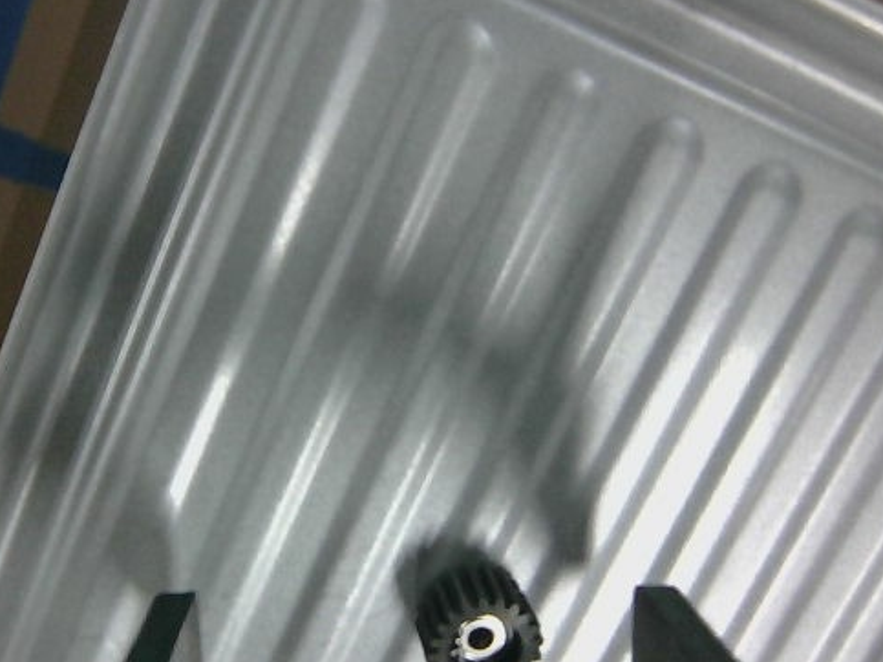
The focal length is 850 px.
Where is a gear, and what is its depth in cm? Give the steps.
Pixel: (478, 624)
Opposite edges: (427, 657), (530, 605)
Apparent size = √((530 - 427)² + (657 - 605)²) = 115 px
Physical size ≈ 2.0 cm
Distance = focal length × physical size / apparent size = 850 × 2.0 / 115 = 14.8 cm
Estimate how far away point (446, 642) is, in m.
0.150
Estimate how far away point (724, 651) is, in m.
0.123
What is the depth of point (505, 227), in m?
0.148
